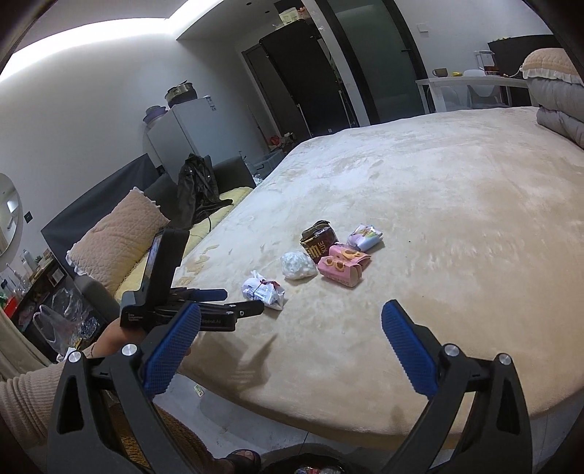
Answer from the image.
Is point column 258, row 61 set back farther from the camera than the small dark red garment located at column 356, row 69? I can't spot any small dark red garment.
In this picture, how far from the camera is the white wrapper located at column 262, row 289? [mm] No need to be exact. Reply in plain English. I'd say 329 millimeters.
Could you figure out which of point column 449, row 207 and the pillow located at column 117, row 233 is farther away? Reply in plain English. The pillow located at column 117, row 233 is deeper.
